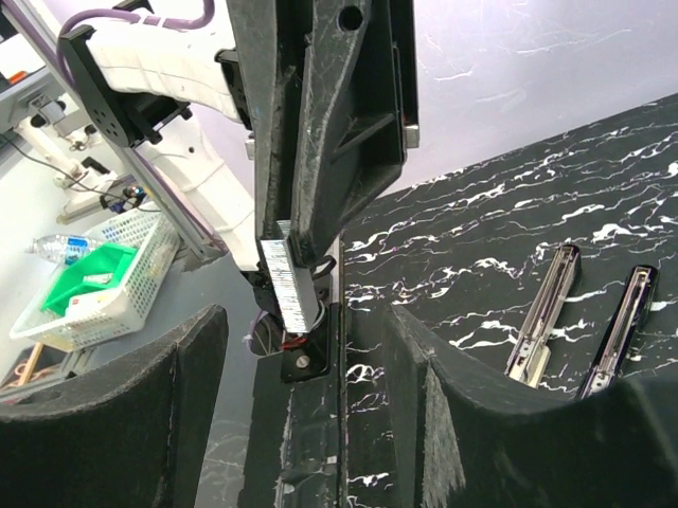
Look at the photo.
Between the surface at (x=189, y=337) and the surface at (x=636, y=298), the one that lies farther from the camera is the surface at (x=636, y=298).
From the camera's viewpoint, the farther of the surface at (x=255, y=128) and the surface at (x=135, y=185) is the surface at (x=135, y=185).
Relative to the camera, the surface at (x=670, y=328) sits at a depth of 458 millimeters.
The actual distance between the surface at (x=255, y=128) and the surface at (x=567, y=94) is close to 770 millimeters.
The surface at (x=593, y=310) sits 505 millimeters from the camera.
The range from the camera to the surface at (x=567, y=94) is 770 millimeters.
